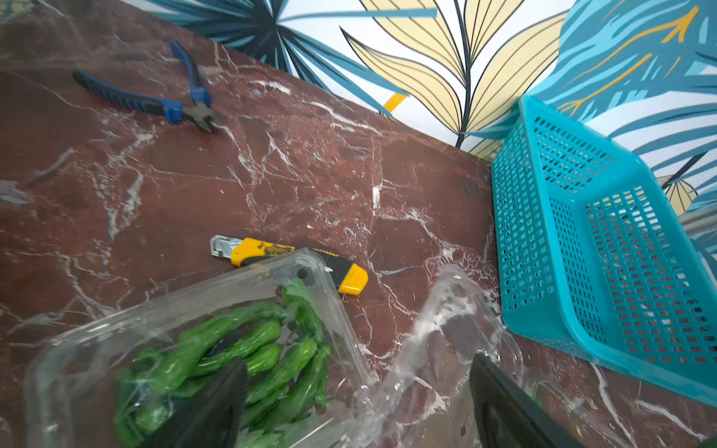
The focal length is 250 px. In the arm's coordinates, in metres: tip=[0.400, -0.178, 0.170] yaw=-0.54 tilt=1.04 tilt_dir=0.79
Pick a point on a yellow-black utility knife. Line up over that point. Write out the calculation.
Yellow-black utility knife: at (247, 251)
Where the gripper would land: (299, 372)
Error right in the picture ~ -0.056 m
Error up in the picture ~ 0.096 m
Picture right, in the arm's axes = (cos(yaw), sin(yaw)) = (cos(-0.54), sin(-0.54)) = (0.858, -0.514)
Picture up, in the arm's axes = (-sin(yaw), cos(yaw)) = (0.514, 0.858)
Move = error right * picture right + error up * picture up = -0.056 * (0.858, -0.514) + 0.096 * (0.514, 0.858) = (0.001, 0.111) m
Goal = tip + move = (0.400, -0.178) + (0.001, 0.111) = (0.401, -0.067) m
Distance to move = sqrt(0.001**2 + 0.111**2) = 0.111 m
Already lined up (within 0.02 m)? 0.111 >= 0.02, so no
